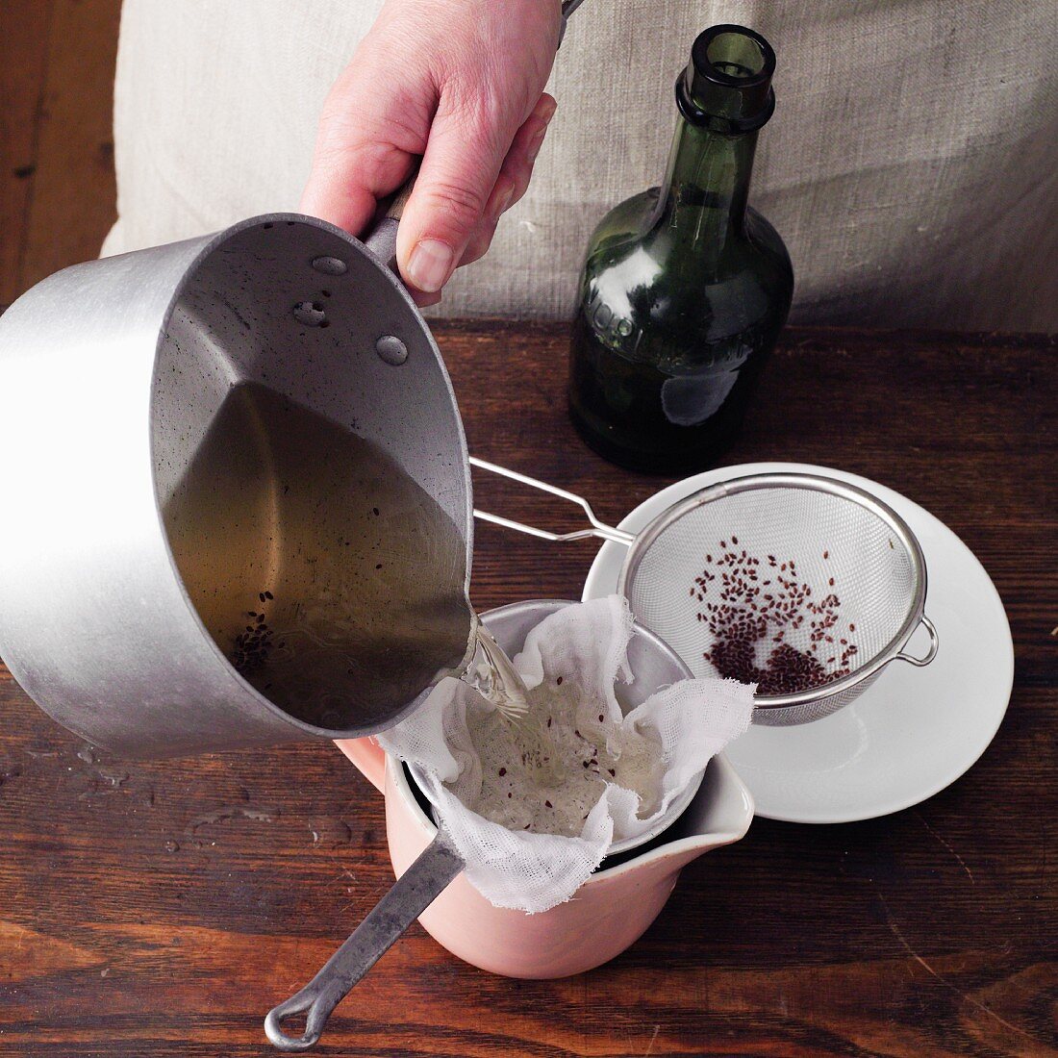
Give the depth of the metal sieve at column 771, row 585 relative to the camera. 28.8 inches, roughly.
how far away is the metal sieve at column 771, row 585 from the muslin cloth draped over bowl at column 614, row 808 My estimate is 7.6 inches.
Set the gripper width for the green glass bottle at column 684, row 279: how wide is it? Maybe 3.2 inches.
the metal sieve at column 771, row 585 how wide 4.1 inches
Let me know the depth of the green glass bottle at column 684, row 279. I'd estimate 26.4 inches.
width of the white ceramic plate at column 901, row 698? I'd say 6.3 inches.
